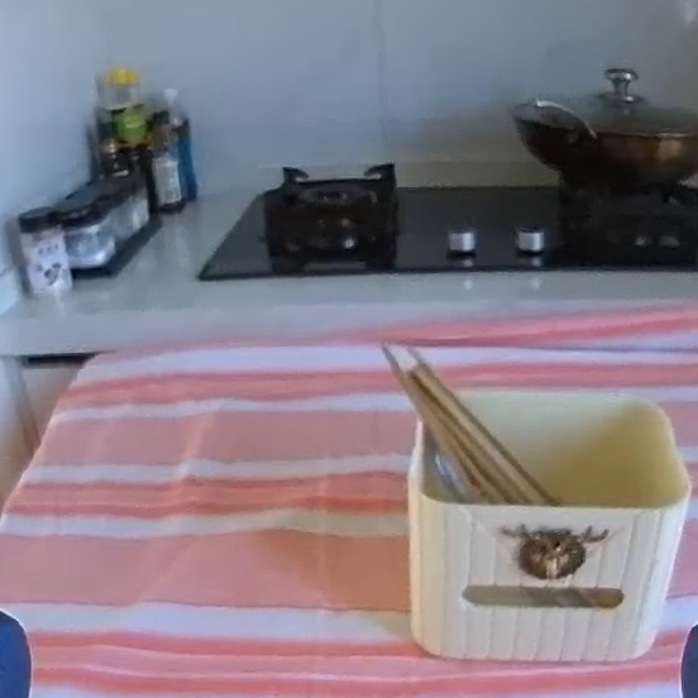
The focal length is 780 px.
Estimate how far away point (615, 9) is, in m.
1.18
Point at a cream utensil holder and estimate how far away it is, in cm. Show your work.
Location: (508, 584)
Endpoints: (410, 524), (682, 528)
Apparent size = sqrt((682 - 410)^2 + (528 - 524)^2) = 272 px
Physical size ≈ 15.3 cm
Depth = focal length * physical size / apparent size = 780 * 15.3 / 272 = 43.9 cm
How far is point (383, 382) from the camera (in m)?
0.79
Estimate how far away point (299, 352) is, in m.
0.83
